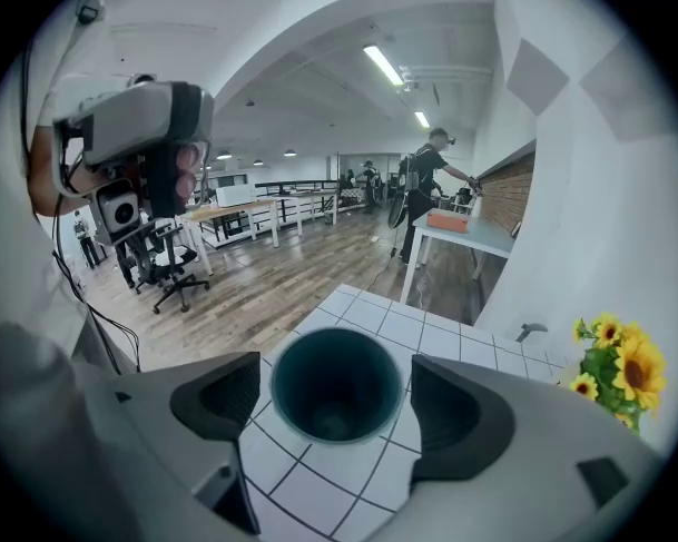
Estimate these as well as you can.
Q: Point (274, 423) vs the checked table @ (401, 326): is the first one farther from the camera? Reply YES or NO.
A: NO
